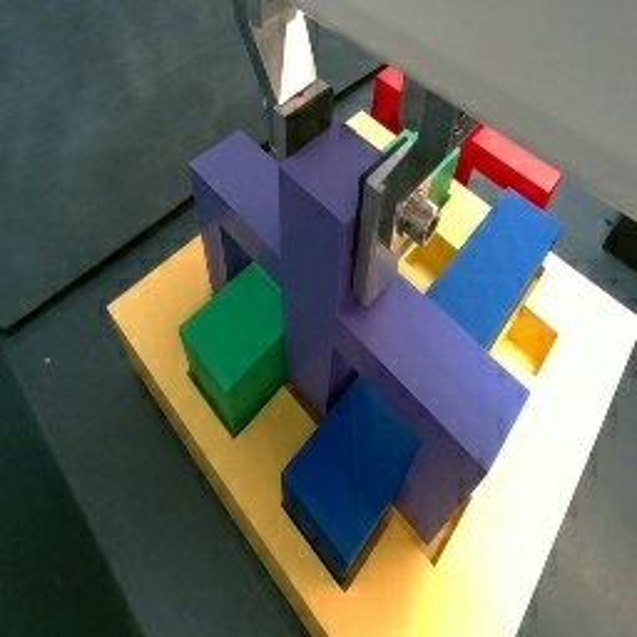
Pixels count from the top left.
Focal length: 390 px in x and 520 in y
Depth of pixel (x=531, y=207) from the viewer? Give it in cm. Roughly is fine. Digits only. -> 24
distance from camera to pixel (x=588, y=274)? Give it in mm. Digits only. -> 328
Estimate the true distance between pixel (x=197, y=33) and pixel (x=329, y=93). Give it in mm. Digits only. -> 255
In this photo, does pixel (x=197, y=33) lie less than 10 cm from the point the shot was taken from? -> no
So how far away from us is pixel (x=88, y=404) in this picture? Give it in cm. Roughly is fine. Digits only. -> 25
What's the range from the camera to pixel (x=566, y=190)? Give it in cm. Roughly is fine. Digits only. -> 38
